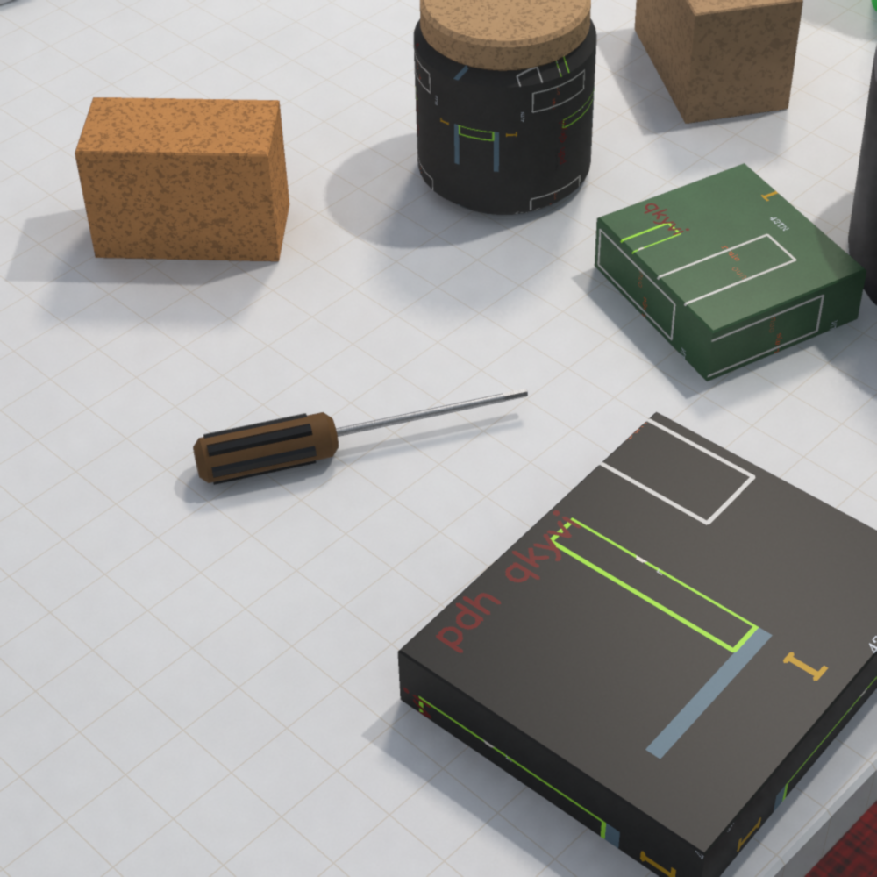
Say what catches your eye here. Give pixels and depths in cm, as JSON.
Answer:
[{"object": "jar", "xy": [504, 101], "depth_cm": 79.1}]

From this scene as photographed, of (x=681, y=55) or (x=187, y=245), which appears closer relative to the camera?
(x=187, y=245)

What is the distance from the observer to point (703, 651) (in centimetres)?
62.3

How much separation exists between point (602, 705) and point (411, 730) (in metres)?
0.072

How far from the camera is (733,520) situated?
2.183 ft

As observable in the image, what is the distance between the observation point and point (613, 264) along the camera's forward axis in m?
0.796

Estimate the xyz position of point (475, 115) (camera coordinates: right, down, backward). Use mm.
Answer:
(16, -142, -799)

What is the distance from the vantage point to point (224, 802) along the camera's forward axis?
2.028ft

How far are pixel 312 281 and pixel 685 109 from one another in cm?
21.2

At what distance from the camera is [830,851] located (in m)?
1.669

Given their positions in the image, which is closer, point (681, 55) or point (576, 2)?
point (576, 2)

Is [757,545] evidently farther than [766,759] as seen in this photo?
Yes

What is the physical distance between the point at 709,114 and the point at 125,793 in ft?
1.495

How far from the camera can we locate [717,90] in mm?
879

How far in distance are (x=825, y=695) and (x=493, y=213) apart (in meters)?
0.317

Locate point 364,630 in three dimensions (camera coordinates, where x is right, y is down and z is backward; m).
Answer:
(-0.027, 0.071, -0.670)

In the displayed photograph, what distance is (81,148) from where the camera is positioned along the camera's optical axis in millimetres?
785

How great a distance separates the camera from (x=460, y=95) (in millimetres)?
795
